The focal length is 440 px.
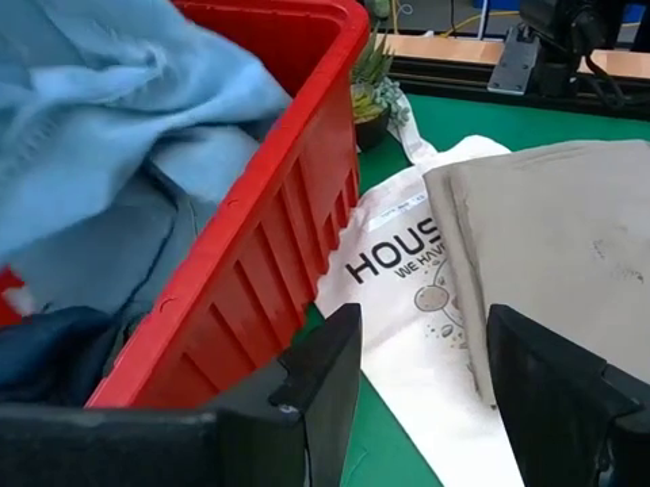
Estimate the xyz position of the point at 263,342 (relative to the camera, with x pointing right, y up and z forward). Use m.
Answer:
(-0.046, -0.076, 0.338)

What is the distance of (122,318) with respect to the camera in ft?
1.233

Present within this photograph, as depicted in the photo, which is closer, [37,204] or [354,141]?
[37,204]

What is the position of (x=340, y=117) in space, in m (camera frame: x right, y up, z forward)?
(0.015, 0.114, 0.397)

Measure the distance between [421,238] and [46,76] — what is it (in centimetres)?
34.0

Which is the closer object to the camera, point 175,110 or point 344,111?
point 175,110

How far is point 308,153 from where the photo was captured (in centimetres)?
34.0

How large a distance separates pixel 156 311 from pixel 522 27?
0.720m

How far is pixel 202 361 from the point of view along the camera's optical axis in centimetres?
25.3

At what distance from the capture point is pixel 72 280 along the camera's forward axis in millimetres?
403

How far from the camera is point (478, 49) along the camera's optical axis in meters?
0.682

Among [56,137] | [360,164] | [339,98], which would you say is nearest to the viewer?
[56,137]

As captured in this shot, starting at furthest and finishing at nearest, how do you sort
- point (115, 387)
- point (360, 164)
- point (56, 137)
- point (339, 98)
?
point (360, 164) > point (339, 98) > point (56, 137) > point (115, 387)

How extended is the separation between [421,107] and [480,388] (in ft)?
1.374

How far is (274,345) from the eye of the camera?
36.3 centimetres

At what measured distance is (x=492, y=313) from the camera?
0.325 ft

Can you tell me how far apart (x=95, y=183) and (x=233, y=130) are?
0.318 ft

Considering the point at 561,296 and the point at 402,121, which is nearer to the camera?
the point at 561,296

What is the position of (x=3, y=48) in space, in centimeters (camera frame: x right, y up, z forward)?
(-19.6, 12.0, 29.1)

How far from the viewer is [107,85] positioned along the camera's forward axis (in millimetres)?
292

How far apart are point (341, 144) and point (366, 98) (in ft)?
0.471

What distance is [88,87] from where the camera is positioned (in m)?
0.291

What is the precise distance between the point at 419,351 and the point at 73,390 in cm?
26.7
